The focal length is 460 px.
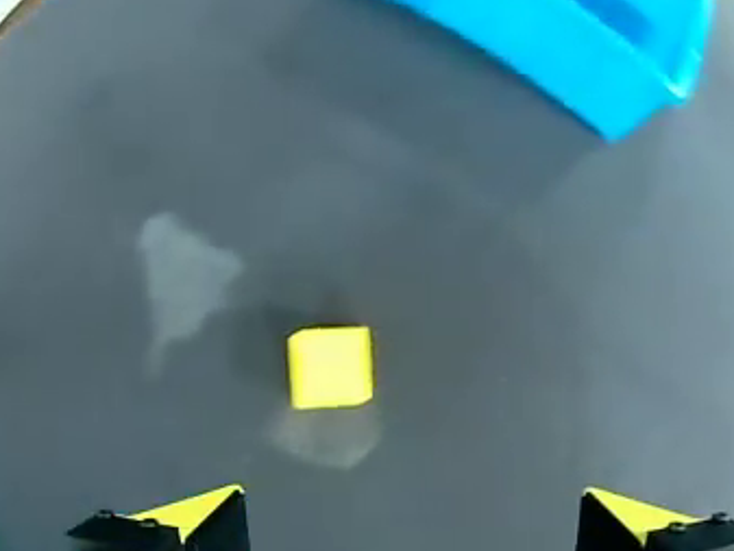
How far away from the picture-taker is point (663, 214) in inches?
9.99

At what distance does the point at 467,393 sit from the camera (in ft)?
0.713

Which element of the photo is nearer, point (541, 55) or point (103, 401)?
point (103, 401)

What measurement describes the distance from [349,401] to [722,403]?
0.258 meters

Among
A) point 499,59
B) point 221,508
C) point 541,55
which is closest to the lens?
point 221,508

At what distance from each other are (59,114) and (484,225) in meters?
0.258

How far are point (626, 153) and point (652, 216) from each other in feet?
0.147

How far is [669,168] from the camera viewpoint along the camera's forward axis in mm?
262

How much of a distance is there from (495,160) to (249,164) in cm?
13.2

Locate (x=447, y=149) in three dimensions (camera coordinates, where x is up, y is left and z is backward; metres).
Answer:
(0.069, -0.043, -0.241)

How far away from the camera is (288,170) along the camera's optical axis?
22.8 cm

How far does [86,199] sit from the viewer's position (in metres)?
0.213

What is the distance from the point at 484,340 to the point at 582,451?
86 millimetres

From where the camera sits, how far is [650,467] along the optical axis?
22.1 centimetres

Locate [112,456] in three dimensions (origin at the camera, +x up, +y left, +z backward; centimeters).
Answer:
(-8.5, 13.0, -19.1)

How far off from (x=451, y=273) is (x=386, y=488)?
112mm

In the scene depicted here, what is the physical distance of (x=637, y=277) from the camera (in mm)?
242

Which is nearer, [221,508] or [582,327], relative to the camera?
[221,508]

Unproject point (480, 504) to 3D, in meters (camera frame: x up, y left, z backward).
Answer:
(-0.116, -0.056, -0.207)

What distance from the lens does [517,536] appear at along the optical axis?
0.674 feet

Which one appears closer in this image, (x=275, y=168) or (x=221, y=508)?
(x=221, y=508)

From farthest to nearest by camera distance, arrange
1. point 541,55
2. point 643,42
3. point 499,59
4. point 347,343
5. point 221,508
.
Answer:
1. point 643,42
2. point 499,59
3. point 541,55
4. point 347,343
5. point 221,508

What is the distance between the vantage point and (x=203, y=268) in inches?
8.42
